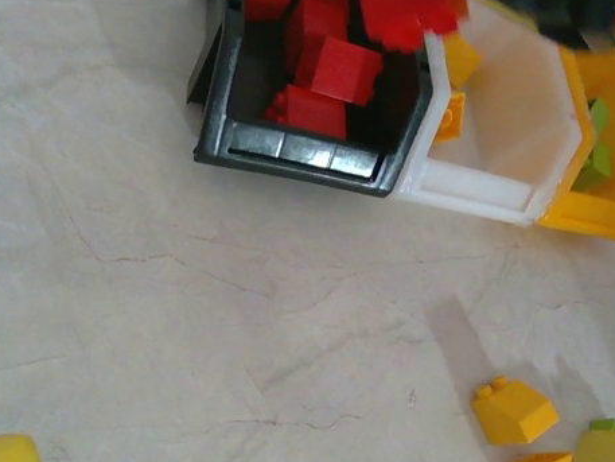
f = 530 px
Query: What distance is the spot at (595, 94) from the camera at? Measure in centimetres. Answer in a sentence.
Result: Seen from the camera, the spot at (595, 94) lies at a depth of 47.2 cm.
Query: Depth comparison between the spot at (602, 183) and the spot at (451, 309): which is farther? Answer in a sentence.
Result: Between the spot at (602, 183) and the spot at (451, 309), the greater distance from the camera belongs to the spot at (602, 183).
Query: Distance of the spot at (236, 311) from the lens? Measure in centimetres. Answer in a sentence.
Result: The spot at (236, 311) appears at a camera distance of 28.2 cm.
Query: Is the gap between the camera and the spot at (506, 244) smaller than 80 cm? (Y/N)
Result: Y
